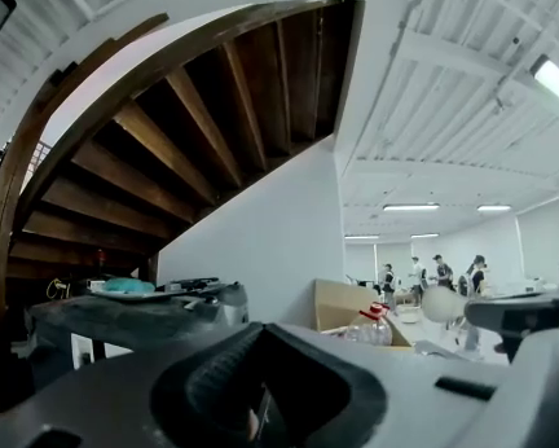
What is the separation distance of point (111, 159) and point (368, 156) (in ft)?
8.680

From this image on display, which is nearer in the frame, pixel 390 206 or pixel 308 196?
pixel 308 196

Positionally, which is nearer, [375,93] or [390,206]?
[375,93]

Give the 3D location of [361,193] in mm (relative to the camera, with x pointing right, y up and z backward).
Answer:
(1546, 571, -3530)

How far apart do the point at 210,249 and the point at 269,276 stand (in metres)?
0.588

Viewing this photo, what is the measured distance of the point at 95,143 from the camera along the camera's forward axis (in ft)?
2.164

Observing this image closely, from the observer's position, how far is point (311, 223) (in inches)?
67.89

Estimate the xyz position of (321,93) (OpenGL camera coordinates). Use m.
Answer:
(0.353, 1.049, -1.402)

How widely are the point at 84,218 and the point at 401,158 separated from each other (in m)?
3.359

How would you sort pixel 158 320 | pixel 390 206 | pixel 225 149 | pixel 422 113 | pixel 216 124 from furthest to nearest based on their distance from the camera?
1. pixel 390 206
2. pixel 422 113
3. pixel 225 149
4. pixel 216 124
5. pixel 158 320

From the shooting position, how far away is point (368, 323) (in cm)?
92.2

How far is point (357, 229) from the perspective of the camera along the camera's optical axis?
482.5 centimetres

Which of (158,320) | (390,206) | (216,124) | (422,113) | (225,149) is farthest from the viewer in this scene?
(390,206)

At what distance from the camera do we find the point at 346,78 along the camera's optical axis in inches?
46.50

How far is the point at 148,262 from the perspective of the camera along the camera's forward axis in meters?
1.649

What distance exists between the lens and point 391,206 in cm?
343.6

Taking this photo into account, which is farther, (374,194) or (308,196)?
(374,194)

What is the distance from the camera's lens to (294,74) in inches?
42.55

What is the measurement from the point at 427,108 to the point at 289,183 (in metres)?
1.567

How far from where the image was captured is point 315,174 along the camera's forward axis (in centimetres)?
181.4

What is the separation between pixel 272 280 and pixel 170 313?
3.972ft

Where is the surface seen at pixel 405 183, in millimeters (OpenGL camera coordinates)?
(2154, 693, -3015)

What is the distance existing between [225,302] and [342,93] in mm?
1700
